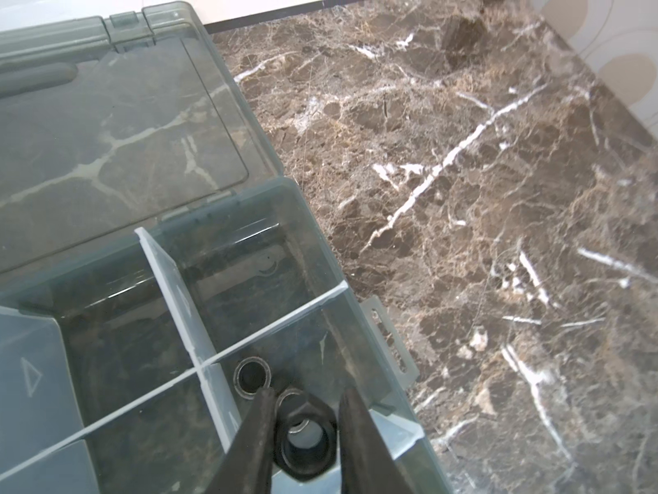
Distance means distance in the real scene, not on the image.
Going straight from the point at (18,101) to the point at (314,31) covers 24.7 centimeters.
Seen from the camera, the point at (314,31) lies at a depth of 26.7 centimeters.
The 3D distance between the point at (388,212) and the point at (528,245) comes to 11.8 centimeters.
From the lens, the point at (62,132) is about 18.1 centimeters away.
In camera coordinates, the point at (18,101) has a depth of 18.1 centimeters.
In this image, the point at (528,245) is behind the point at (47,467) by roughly 13.4 centimeters.
